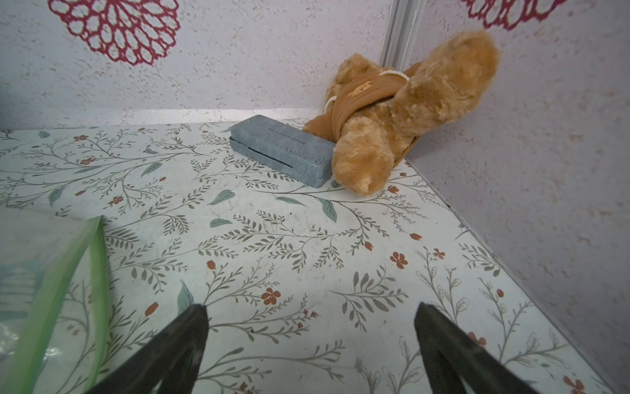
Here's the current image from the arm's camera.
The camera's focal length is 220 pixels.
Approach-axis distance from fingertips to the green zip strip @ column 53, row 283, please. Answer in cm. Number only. 3
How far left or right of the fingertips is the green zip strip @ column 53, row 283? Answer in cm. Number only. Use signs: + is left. +16
